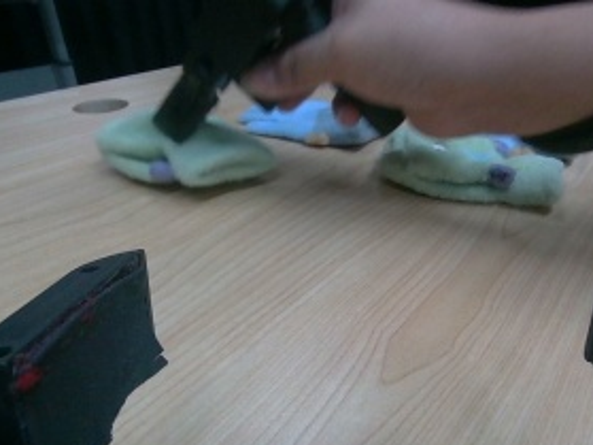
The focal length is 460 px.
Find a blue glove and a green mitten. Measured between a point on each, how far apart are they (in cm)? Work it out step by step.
Blue glove: at (307, 124), depth ≈ 37.4 cm
Green mitten: at (219, 156), depth ≈ 27.8 cm
Offset in the image plane ≈ 6.7 cm
Depth offset = 37.4 - 27.8 = 9.6 cm
Distance = √(offset in the image plane² + depth offset²) = √(6.7² + 9.6²) = 11.7 cm
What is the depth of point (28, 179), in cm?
30.2
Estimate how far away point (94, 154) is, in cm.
34.1
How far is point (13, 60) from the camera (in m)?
1.448
